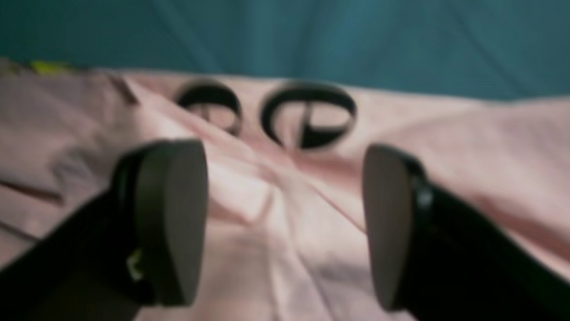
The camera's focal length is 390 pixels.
The spot at pixel column 400, row 101 is at a depth of 19.3 centimeters.
Looking at the spot at pixel column 476, row 69 and the spot at pixel column 145, row 259, the one further back is the spot at pixel column 476, row 69.
The spot at pixel column 227, row 133 is at a depth of 21.2 centimeters.
